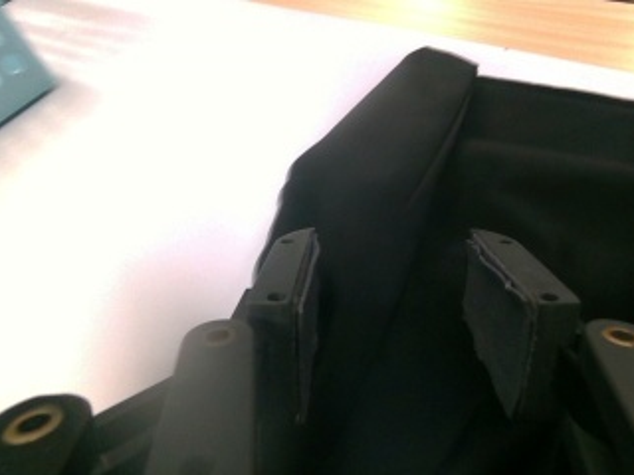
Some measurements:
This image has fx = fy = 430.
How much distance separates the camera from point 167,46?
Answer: Its depth is about 28.1 centimeters.
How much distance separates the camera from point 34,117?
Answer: Its depth is about 25.8 centimeters.
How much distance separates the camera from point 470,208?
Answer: Its depth is about 16.3 centimeters.
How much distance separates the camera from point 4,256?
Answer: Its depth is about 19.7 centimeters.
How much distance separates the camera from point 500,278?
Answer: Its depth is about 8.2 centimeters.
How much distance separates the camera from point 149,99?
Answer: Its depth is about 24.8 centimeters.
